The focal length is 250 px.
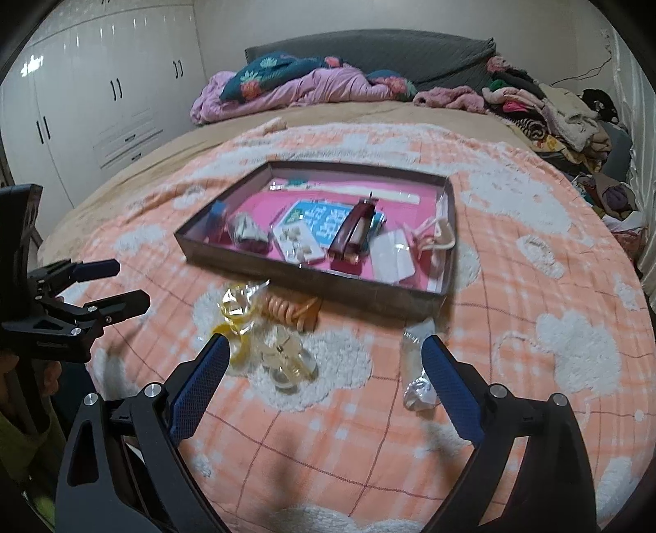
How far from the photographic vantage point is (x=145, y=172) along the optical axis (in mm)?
756

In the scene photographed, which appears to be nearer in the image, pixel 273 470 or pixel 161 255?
pixel 273 470

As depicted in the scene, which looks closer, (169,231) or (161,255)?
(161,255)

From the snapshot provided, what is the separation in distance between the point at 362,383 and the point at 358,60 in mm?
2171

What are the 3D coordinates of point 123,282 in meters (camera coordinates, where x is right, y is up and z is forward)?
(-0.299, -0.020, 0.281)

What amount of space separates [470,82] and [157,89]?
110.63 inches

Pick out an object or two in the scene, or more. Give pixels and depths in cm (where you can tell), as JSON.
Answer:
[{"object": "earring packet", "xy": [287, 361], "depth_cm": 17.6}, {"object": "blue card", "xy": [316, 217], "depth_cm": 31.5}, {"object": "silvery packet", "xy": [416, 369]}, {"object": "tray", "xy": [328, 287], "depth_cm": 21.1}, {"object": "hair clip", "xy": [355, 232]}, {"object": "yellow rings", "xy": [236, 312]}]

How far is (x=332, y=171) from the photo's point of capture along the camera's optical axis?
0.384 meters

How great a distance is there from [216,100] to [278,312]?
5.662 ft

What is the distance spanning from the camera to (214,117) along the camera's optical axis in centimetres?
134.8

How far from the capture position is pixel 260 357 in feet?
0.647

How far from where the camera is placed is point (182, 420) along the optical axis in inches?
2.46

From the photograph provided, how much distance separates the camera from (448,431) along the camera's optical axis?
0.432 feet

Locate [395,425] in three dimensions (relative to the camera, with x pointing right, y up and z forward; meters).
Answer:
(0.048, -0.108, 0.146)

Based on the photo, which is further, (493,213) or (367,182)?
(367,182)

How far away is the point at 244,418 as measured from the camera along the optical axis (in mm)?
160

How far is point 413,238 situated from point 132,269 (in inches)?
14.99

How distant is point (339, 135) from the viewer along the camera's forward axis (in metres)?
0.633
